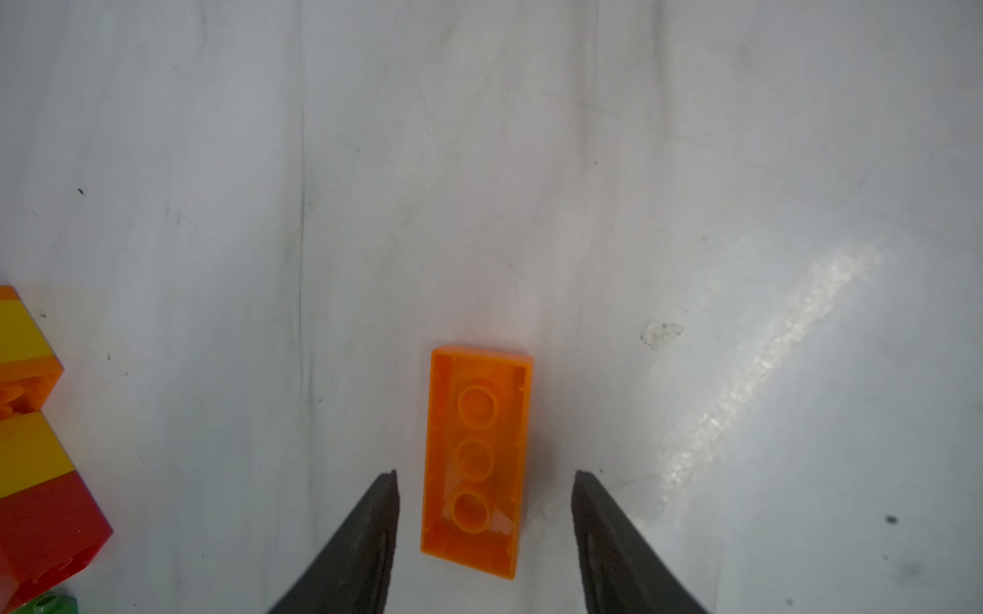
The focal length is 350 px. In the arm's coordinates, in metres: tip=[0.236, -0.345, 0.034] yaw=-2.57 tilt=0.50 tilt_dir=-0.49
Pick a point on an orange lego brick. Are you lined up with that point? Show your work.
Orange lego brick: pixel (479, 380)
Where the gripper would land: (497, 472)
Gap right in the image ≈ -0.007 m
Gap up in the image ≈ 0.027 m
Image right, in the arm's axes = (cos(yaw), sin(yaw)) = (cos(-2.57), sin(-2.57)) = (-0.841, -0.541)
Image up, in the arm's axes = (-sin(yaw), cos(yaw)) = (0.541, -0.841)
Move = gap right · image right + gap up · image up = -0.007 · (-0.841, -0.541) + 0.027 · (0.541, -0.841) = (0.020, -0.019) m
New position = tip + move = (0.236, -0.345) + (0.020, -0.019) = (0.256, -0.364) m
Distance to move = √(0.020² + (-0.019)²) = 0.028 m
Lined up (within 0.02 m)? 0.028 ≥ 0.02, so no
